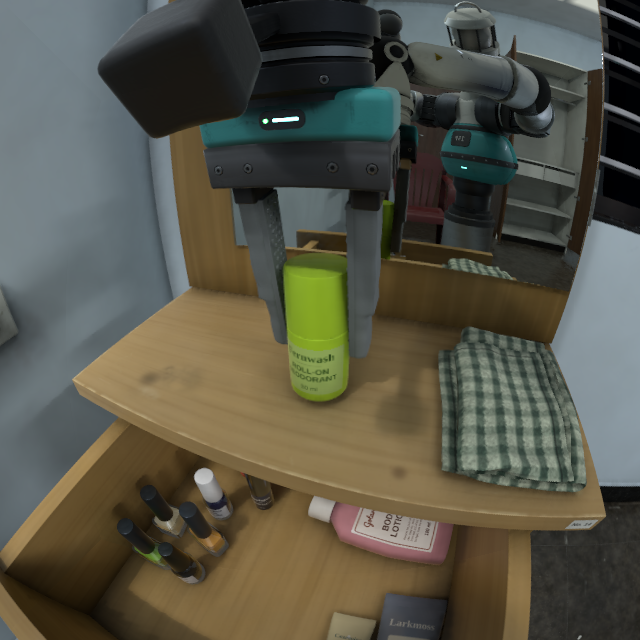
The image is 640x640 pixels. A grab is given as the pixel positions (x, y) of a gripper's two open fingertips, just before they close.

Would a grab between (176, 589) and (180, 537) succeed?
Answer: Yes

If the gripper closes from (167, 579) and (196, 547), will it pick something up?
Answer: Yes

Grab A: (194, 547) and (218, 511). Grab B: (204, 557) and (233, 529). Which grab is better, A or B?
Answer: A

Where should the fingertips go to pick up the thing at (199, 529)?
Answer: [[187, 542], [216, 512]]

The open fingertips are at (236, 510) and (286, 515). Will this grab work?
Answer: No

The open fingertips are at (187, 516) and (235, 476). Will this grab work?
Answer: No

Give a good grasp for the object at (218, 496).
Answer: [[187, 490], [238, 497]]

